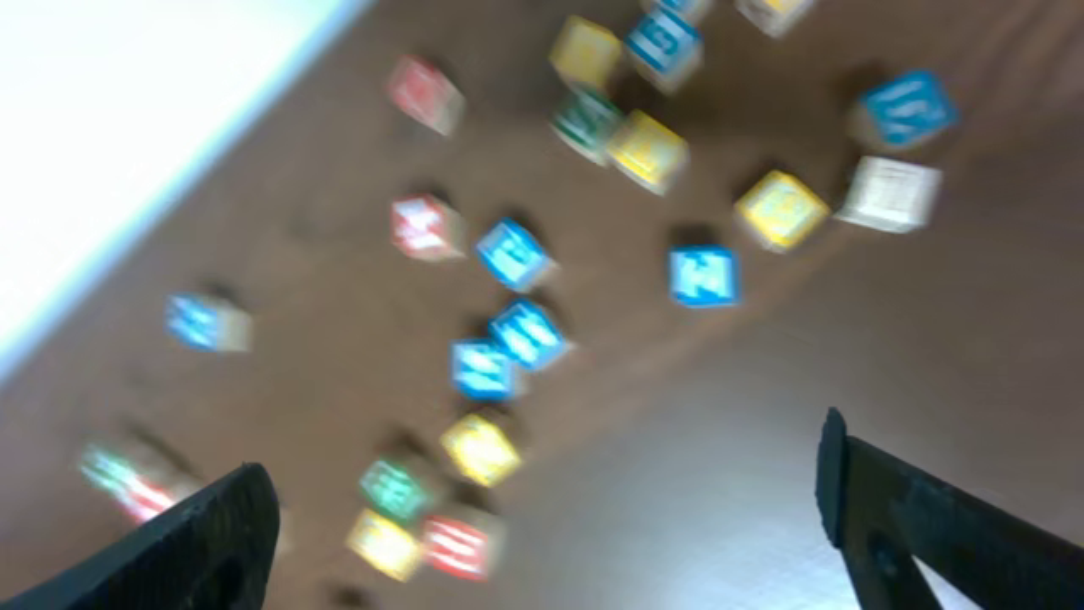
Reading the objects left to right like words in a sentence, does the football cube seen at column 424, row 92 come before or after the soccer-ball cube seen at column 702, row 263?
Before.
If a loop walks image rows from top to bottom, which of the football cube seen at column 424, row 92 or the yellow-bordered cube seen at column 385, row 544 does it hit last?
The yellow-bordered cube.
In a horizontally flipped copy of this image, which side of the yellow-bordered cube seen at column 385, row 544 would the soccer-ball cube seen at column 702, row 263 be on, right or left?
Left.
